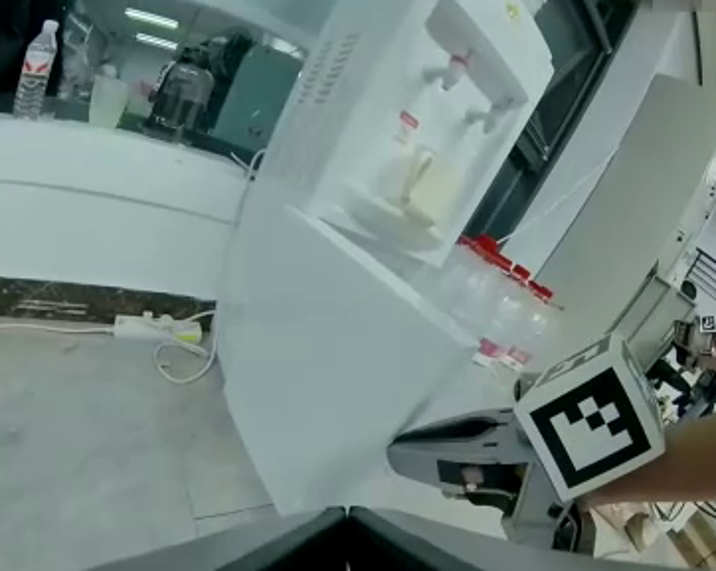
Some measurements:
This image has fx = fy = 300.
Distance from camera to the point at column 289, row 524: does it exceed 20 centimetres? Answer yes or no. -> no
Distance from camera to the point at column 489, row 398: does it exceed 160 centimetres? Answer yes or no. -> no
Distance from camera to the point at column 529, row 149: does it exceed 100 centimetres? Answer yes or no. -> yes
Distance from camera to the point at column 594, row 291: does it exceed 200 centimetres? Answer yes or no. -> no
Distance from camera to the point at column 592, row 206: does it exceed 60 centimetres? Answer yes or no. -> yes
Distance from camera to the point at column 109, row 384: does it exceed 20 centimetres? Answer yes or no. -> yes
